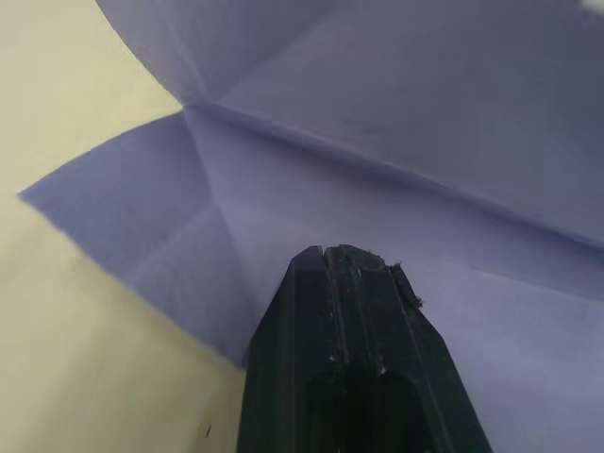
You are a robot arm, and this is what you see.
[INFO] depth reading for the spot at (80,415): 79 mm
[INFO] far object the spot at (210,395) vs the spot at (170,138): The spot at (170,138)
[INFO] camera depth of the spot at (346,235): 100 mm
